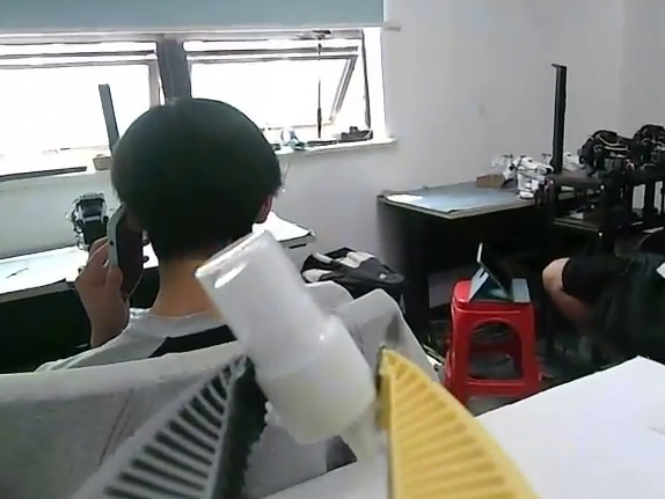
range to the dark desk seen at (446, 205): 209.1 cm
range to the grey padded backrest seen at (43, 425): 49.1 cm
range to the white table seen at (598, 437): 59.3 cm
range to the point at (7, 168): 192.5 cm
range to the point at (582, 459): 56.3 cm
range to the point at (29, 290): 142.1 cm
